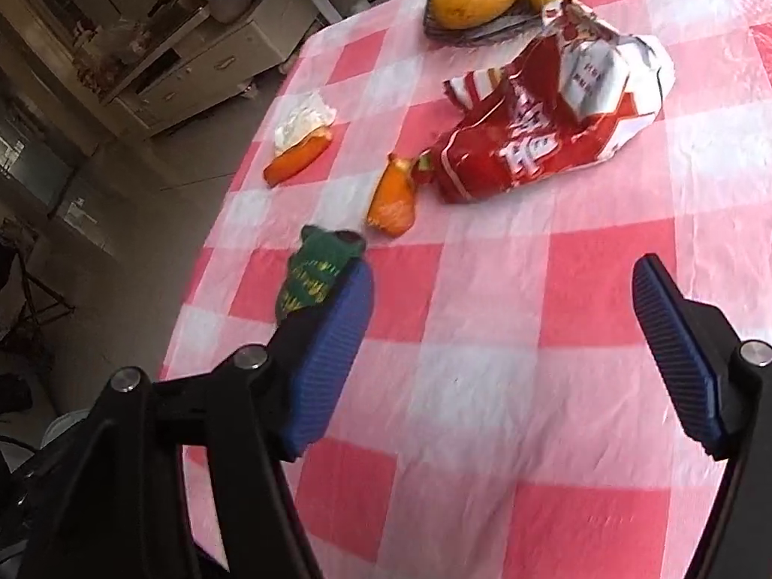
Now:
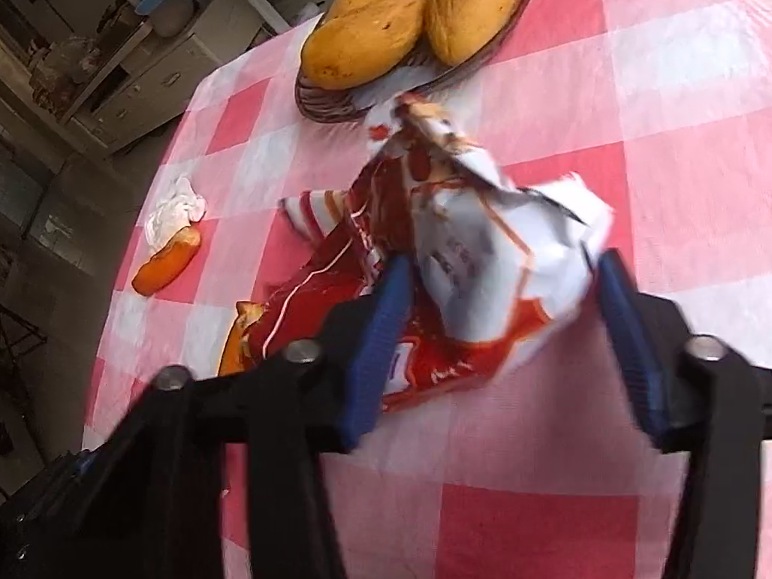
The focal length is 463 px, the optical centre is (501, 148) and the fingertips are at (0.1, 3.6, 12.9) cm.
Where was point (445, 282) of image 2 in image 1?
[580, 91]
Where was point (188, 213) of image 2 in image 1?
[321, 118]
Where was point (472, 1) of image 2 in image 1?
out of view
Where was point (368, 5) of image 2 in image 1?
out of view
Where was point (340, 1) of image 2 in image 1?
out of view
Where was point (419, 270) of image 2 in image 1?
[560, 94]
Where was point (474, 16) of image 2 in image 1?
out of view
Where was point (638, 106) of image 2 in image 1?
[664, 32]
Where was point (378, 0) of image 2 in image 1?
out of view
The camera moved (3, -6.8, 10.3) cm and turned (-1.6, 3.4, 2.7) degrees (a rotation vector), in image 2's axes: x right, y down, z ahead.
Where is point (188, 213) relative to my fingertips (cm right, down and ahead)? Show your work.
Match in image 1: (321, 118)
Lens distortion: too large to triangulate
Depth by eye ≈ 24.2 cm
Right of the camera ≈ -19.9 cm
Down from the camera ≈ 4.1 cm
Offset = (right, down, depth) − fingertips = (-19.9, 4.1, 24.2) − (0.1, 3.6, 12.9) = (-20.0, 0.5, 11.3) cm
Is that point where the fingertips would close? no
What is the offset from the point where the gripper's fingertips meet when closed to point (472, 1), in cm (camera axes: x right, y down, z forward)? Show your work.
Match in image 1: out of view, so can't triangulate
Depth by eye ≈ 21.1 cm
Right of the camera ≈ -1.4 cm
Down from the camera ≈ -6.9 cm
Offset = (right, down, depth) − fingertips = (-1.4, -6.9, 21.1) − (0.1, 3.6, 12.9) = (-1.5, -10.5, 8.2) cm
Is that point where the fingertips would close? no
